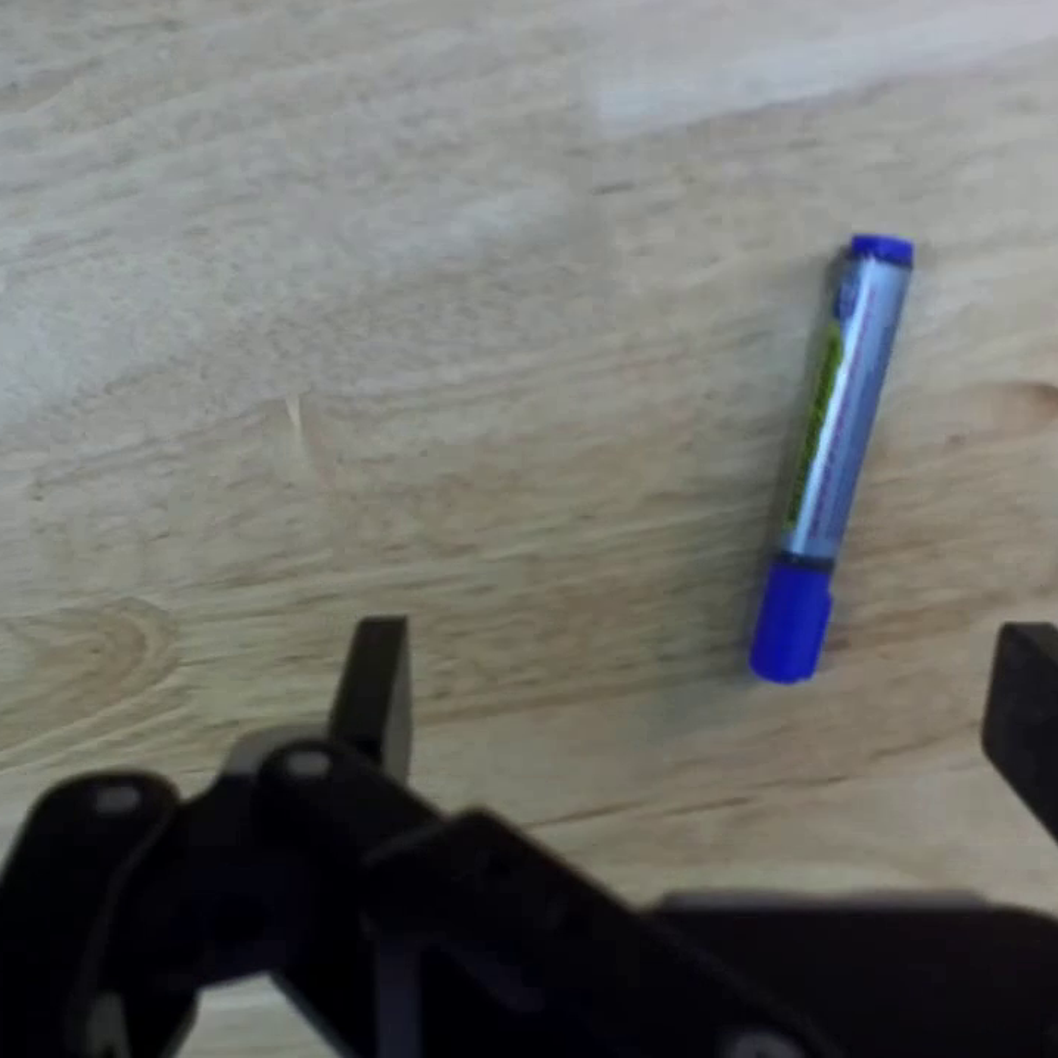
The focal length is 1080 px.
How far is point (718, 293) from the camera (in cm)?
30.6
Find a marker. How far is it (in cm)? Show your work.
Location: (874, 279)
Edge pixels: (773, 681), (878, 237)
Apparent span = √((878 - 773)² + (681 - 237)²) = 456 px
Physical span ≈ 12.6 cm
Distance = focal length × physical span / apparent span = 1080 × 12.6 / 456 = 29.8 cm
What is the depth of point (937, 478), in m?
0.312
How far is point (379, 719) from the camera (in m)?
0.127
